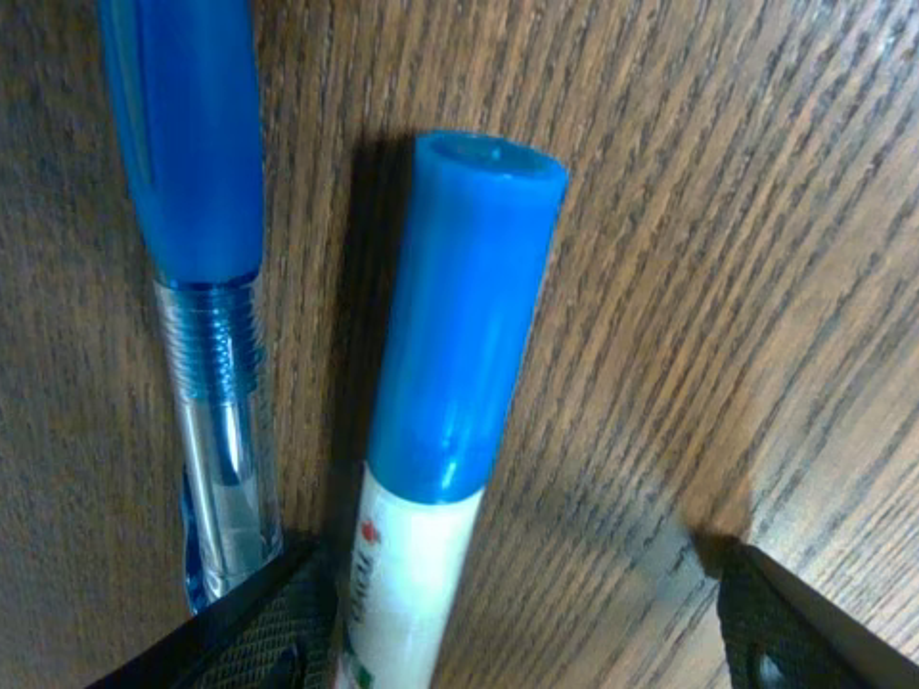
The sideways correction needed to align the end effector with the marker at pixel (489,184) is 0.3 cm to the left.
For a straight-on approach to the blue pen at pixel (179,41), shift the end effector 2.8 cm to the left and 7.3 cm up.
